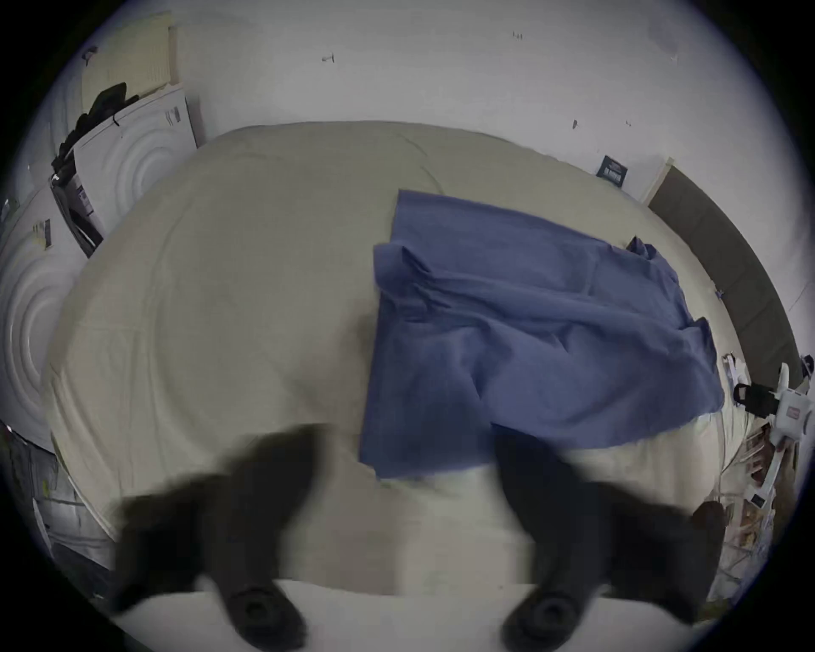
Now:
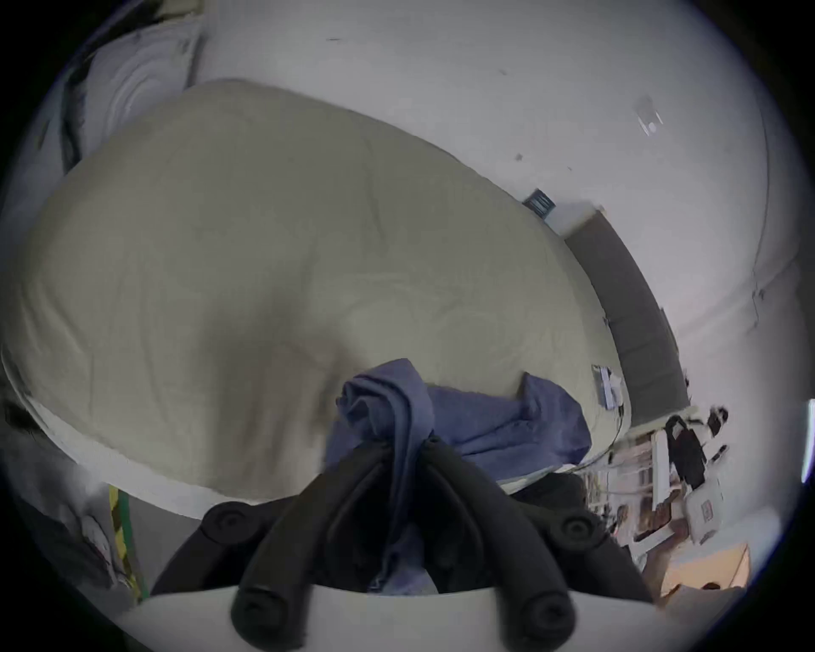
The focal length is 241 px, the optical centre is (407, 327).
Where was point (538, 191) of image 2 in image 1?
[606, 158]
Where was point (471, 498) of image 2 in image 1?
on the gripper
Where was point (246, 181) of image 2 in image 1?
[268, 218]
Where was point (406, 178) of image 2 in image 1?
[481, 169]
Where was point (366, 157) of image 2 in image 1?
[421, 155]
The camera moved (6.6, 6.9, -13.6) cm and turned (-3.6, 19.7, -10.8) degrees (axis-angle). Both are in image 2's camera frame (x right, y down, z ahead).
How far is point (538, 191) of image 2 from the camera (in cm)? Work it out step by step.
Same point in image 1: (606, 158)
Lens distortion: too large to triangulate
Estimated depth ≈ 104.8 cm
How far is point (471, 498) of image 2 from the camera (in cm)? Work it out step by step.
Same point in image 1: it moves with the camera, so can't triangulate
Estimated depth ≈ 5.7 cm
